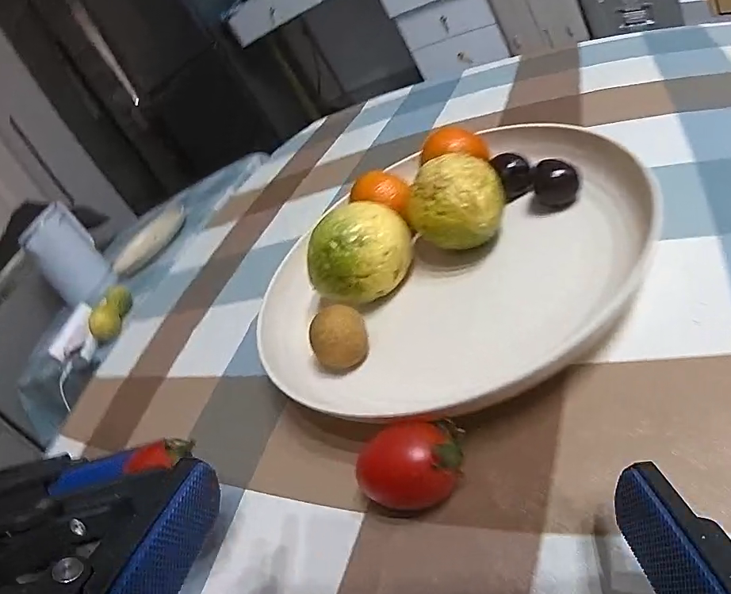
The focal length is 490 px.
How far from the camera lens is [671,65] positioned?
0.29 meters

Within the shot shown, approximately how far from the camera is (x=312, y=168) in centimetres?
46.9

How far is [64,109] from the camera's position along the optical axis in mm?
2356

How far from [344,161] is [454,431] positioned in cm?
34.3

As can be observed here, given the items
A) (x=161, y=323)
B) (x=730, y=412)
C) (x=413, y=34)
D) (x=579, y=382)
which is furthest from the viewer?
(x=413, y=34)

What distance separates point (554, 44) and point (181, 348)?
65.30 inches

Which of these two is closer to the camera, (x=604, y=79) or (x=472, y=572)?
(x=472, y=572)

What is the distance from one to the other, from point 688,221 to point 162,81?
2382 millimetres

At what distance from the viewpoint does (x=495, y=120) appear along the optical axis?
0.35 meters

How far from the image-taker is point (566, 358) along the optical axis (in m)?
0.14

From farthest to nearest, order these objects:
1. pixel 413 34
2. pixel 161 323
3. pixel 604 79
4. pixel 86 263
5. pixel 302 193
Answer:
pixel 413 34, pixel 86 263, pixel 302 193, pixel 161 323, pixel 604 79

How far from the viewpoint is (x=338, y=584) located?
144 mm

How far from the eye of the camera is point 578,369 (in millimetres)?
159

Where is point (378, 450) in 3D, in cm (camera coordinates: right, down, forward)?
(0.4, 4.8, 14.7)

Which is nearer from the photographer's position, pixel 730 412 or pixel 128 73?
pixel 730 412

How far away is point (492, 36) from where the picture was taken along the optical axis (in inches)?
59.87

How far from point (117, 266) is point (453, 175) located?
907 millimetres

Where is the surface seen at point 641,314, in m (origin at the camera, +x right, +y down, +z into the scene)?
(0.103, 0.005, 0.161)

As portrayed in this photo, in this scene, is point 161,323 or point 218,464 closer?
point 218,464

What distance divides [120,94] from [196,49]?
677 millimetres

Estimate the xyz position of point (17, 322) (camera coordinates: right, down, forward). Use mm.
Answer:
(-930, 46, 1049)

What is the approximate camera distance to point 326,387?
0.683 ft

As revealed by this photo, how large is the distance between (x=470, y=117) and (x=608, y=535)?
1.124 feet
